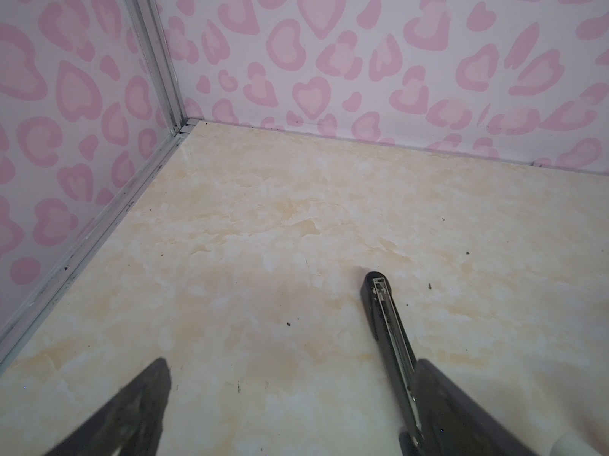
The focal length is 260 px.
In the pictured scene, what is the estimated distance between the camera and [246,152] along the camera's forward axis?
46.4cm

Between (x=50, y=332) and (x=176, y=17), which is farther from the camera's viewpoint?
(x=176, y=17)

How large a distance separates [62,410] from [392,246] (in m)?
0.388

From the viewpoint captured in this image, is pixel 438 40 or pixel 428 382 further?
pixel 438 40

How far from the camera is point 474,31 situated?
0.393m

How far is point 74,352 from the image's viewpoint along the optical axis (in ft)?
0.809

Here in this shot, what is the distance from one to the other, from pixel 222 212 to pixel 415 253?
0.275 meters

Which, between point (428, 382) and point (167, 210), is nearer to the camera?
point (428, 382)

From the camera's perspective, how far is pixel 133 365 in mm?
244

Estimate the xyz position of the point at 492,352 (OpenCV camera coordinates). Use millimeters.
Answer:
(195, 122, 280)

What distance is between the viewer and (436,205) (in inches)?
16.04

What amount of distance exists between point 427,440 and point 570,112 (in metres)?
0.588

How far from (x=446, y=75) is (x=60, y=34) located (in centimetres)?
56.6

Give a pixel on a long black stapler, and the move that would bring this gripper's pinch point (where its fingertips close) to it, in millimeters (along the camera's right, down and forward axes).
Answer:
[388,319], offset (91, 37, 172)

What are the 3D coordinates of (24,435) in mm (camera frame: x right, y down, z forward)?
(-242, 168, 205)

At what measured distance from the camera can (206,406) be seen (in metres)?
0.230

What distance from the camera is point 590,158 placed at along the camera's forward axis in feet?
1.631

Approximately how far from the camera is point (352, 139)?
53.5 cm
